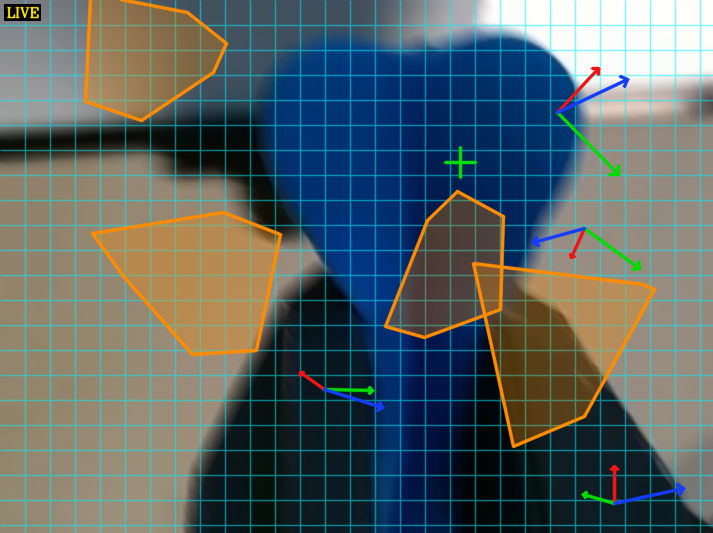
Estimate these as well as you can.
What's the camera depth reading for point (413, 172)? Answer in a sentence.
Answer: The range from the camera to point (413, 172) is 10.3 centimetres.
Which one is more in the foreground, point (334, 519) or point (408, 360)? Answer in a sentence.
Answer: In the comparison between point (334, 519) and point (408, 360), the closer to the camera is point (334, 519).
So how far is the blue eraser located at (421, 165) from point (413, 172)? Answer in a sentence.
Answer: Taking depth into account, the blue eraser located at (421, 165) and point (413, 172) are 0.1 centimetres apart.
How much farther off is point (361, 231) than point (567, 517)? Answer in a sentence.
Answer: Compared with point (567, 517), point (361, 231) is farther from the lens by 2.1 centimetres.
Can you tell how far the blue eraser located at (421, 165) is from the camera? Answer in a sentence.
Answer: Seen from the camera, the blue eraser located at (421, 165) lies at a depth of 10.3 centimetres.
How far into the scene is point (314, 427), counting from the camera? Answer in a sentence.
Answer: Measured from the camera, point (314, 427) is 8.9 centimetres away.
